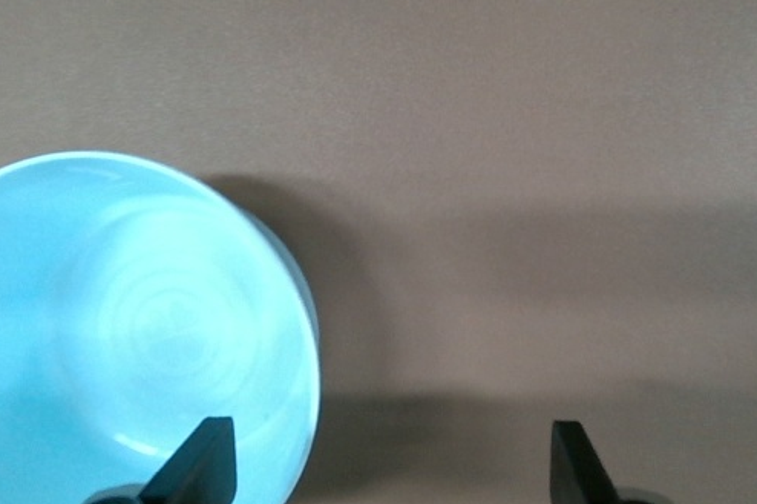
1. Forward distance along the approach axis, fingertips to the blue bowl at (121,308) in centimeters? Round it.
4 centimetres
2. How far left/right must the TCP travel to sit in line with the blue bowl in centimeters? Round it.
9 centimetres left
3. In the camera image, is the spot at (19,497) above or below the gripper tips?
below
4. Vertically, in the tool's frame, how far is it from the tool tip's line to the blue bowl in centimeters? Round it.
3 centimetres up
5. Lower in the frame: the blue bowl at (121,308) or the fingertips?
the fingertips
